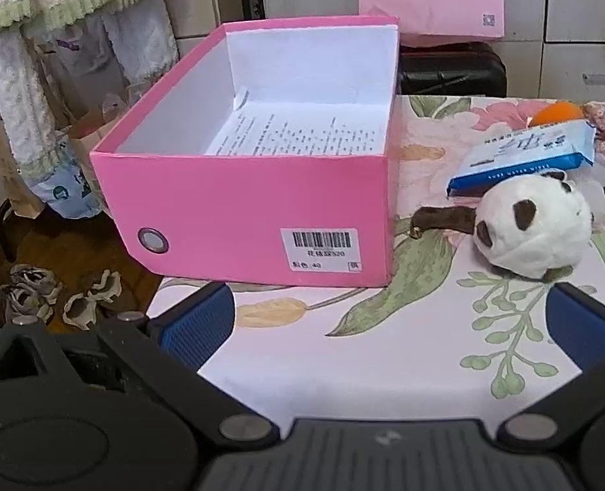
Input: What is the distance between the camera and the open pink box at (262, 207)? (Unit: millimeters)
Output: 304 millimeters
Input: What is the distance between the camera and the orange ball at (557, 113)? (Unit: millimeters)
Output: 388 millimeters
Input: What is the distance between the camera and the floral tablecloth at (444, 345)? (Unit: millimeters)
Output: 293 millimeters
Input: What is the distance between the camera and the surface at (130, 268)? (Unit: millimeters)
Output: 1390 millimeters
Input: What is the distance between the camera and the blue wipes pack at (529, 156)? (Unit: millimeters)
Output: 349 millimeters
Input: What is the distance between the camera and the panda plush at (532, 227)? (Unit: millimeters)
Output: 280 millimeters
